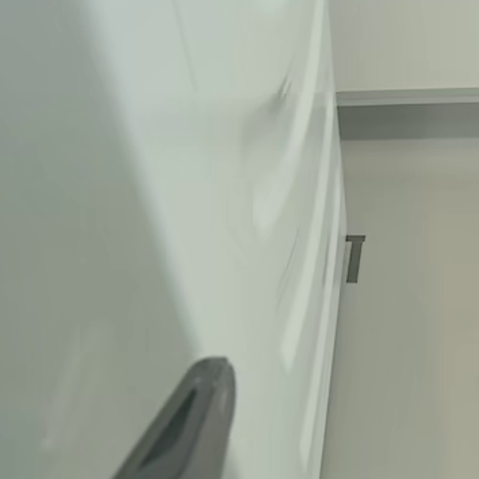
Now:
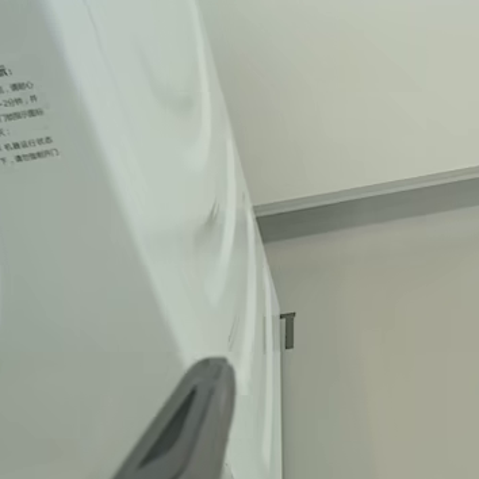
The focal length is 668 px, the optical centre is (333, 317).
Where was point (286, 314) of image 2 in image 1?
[353, 237]
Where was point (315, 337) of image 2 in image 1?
[385, 274]
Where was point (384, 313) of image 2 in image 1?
[477, 257]
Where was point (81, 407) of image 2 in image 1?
[21, 391]
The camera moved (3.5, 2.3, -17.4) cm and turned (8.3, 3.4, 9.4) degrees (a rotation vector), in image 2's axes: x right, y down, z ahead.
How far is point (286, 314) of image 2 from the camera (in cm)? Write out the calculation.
In image 1: (353, 237)
Lens distortion: small
With the camera's turn undone = (353, 237) rotated by (-8.3, -3.4, -9.4) degrees = (308, 335)
Disparity in x = 308 - 286 = 22 px
Pixels from centre = 308 - 333 = -25 px
Depth = (focal length * move right - pixels from centre * move ahead) / disparity = (668 * 3.5 - (-25) * (-17.4)) / 22 = (2338 - 435) / 22 = 1903 / 22 = 86.5 cm
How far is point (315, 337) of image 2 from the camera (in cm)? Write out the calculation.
In image 1: (385, 274)
Lens distortion: small
With the camera's turn undone = (385, 274) rotated by (-8.3, -3.4, -9.4) degrees = (346, 366)
Disparity in x = 346 - 315 = 31 px
Pixels from centre = 346 - 333 = 13 px
Depth = (focal length * move right - pixels from centre * move ahead) / disparity = (668 * 3.5 - 13 * (-17.4)) / 31 = (2338 - (-226.2)) / 31 = 2564.2 / 31 = 82.7 cm
